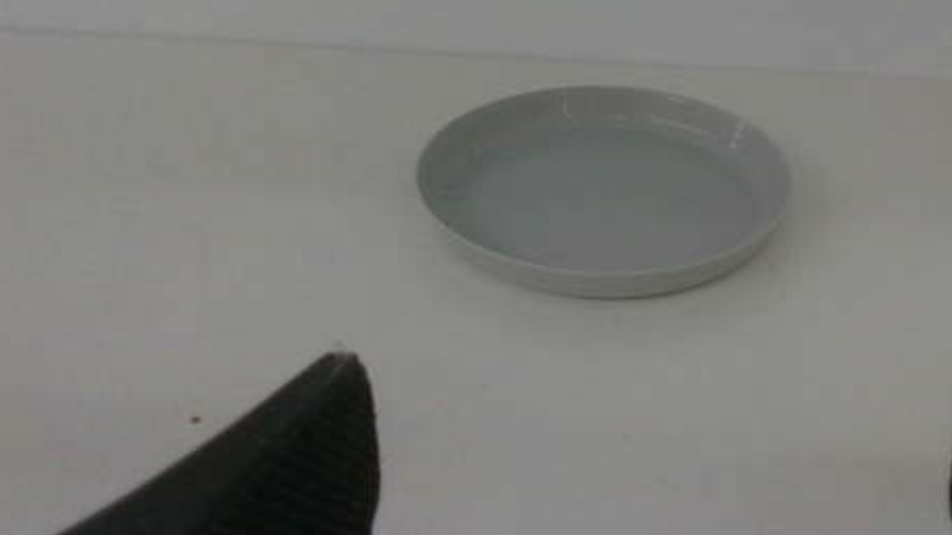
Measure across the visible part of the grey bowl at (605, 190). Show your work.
Actual size ≈ 17.8 cm
Edges: (420, 191), (788, 191)
Size in the image = 788 − 420 = 368 px
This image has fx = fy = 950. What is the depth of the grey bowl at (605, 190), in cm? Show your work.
Depth = focal length × actual size ÷ size in the image = 950 × 17.8 ÷ 368 = 46.0 cm
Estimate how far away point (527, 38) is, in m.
0.625
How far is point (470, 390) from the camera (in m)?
0.355
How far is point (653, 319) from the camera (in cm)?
39.7
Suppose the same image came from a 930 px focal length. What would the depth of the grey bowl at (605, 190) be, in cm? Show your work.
Depth = focal length × actual size ÷ size in the image = 930 × 17.8 ÷ 368 = 45.0 cm
